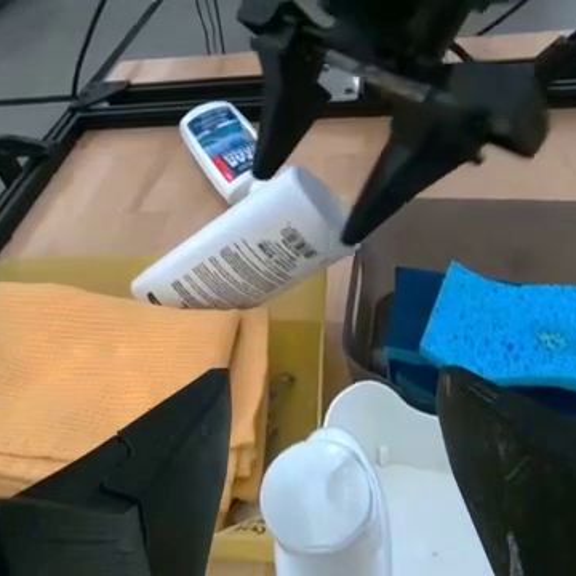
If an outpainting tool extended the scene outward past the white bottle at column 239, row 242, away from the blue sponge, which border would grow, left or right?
left
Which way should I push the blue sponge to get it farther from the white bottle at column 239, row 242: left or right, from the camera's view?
right
